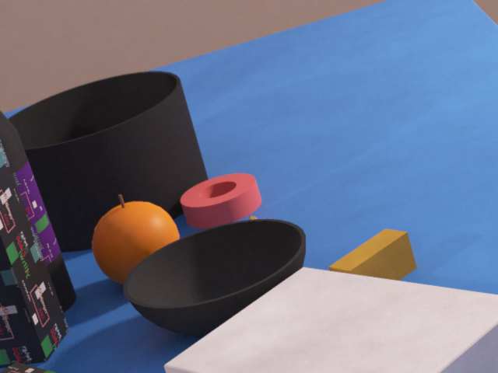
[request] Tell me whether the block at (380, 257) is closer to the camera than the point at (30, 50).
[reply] yes
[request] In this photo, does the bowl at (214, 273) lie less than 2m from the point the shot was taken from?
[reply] yes
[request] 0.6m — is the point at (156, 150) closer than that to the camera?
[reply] no
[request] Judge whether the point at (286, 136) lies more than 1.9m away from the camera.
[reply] no
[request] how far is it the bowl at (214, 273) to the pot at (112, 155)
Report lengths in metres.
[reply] 0.18
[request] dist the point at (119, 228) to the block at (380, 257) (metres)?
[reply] 0.21
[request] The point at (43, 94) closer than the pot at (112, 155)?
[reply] no
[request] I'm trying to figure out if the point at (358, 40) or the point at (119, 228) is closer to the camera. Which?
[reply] point at (119, 228)
